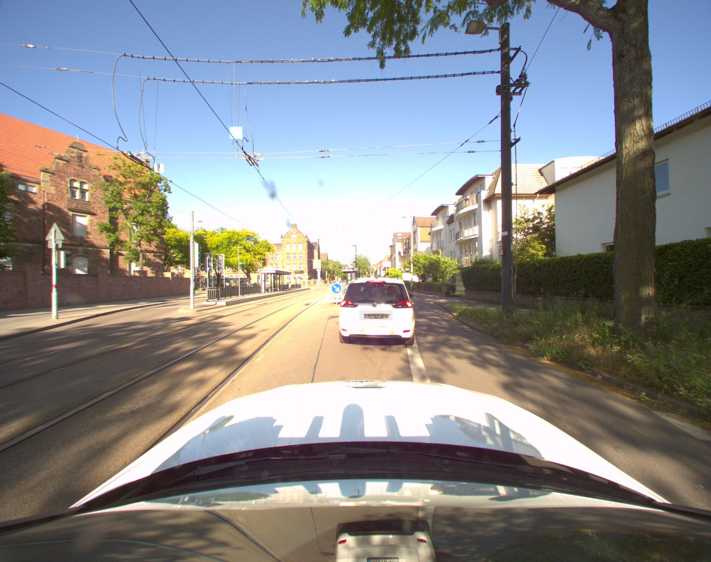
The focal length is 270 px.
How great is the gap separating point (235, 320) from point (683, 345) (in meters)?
12.3

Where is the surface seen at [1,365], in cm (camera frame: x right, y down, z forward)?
(-739, 174, 547)

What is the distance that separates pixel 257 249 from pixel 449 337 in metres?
56.3

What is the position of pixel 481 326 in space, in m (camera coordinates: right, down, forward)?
(3.84, 1.47, 8.43)

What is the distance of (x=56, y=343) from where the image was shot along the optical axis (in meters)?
7.24

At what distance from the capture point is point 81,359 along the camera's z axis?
18.7 ft

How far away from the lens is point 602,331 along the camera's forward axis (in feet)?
15.6

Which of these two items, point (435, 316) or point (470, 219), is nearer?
point (435, 316)

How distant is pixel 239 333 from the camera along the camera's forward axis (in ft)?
26.6

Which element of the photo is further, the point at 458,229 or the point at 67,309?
the point at 458,229

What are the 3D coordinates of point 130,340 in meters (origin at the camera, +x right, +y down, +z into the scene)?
(-6.52, 1.69, 7.53)

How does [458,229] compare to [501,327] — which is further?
[458,229]

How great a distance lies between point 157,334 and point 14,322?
7685 millimetres

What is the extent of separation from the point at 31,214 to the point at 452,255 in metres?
46.6

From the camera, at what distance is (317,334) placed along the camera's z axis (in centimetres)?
764

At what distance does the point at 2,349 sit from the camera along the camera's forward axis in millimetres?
6776

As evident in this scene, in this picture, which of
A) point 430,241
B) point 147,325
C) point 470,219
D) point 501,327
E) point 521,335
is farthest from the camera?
point 430,241

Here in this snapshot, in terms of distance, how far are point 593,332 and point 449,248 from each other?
30554 mm

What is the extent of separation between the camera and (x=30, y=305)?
49.9 ft

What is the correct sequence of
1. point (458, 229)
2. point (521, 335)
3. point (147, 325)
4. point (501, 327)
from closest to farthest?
point (521, 335) → point (501, 327) → point (147, 325) → point (458, 229)

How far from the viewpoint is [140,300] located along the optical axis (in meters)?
23.7

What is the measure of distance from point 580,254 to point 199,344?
41.8 feet

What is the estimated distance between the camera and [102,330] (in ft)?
29.9
